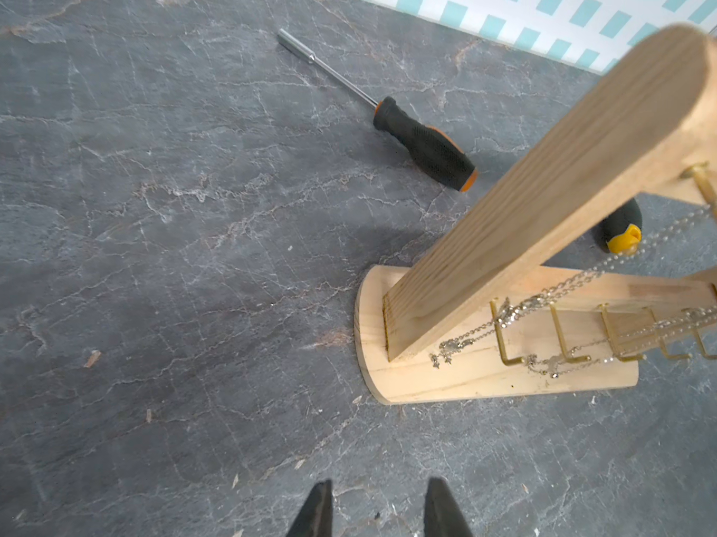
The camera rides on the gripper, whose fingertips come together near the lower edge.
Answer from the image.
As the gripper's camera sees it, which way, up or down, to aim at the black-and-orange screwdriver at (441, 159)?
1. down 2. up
2

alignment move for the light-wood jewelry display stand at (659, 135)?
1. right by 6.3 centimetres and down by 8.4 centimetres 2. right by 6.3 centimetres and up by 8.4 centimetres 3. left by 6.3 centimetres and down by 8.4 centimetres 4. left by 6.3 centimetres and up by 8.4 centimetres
2

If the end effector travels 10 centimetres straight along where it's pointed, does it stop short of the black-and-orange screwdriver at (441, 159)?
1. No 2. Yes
2

